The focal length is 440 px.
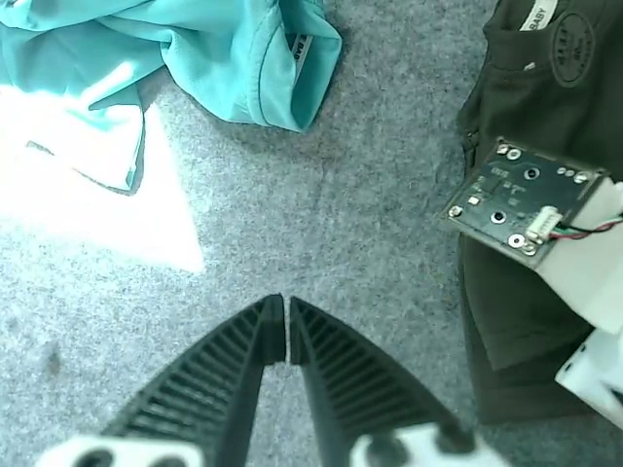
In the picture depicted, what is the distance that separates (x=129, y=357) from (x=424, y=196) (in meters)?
0.203

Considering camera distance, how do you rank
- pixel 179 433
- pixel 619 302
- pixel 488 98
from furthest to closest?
pixel 488 98, pixel 619 302, pixel 179 433

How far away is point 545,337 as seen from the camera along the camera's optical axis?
0.760 ft

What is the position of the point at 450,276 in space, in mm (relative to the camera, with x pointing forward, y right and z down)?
(250, 80, 24)

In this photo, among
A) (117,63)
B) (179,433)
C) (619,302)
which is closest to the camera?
(179,433)

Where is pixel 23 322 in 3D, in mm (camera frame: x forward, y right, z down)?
(279, -181, 56)

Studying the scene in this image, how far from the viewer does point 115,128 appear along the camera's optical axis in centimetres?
26.1

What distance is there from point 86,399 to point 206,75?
21.0 centimetres

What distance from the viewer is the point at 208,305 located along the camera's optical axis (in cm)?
26.5

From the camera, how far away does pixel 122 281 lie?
0.273m

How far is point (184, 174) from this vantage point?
26.8 centimetres

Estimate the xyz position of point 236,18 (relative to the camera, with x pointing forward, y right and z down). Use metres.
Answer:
(0.220, -0.037, -0.107)

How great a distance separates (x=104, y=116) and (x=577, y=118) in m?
0.258

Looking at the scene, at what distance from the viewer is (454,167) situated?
250 mm

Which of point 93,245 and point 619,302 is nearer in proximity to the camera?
point 619,302

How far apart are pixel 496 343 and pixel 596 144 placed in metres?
0.115

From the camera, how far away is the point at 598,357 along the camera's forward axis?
16.0 centimetres

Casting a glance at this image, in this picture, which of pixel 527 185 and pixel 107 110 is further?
pixel 107 110

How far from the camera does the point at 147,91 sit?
271 millimetres

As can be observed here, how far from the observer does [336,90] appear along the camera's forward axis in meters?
0.257

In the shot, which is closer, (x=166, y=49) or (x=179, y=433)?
(x=179, y=433)

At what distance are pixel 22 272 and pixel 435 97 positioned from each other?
27.5 cm

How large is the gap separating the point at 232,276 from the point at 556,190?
0.180 metres
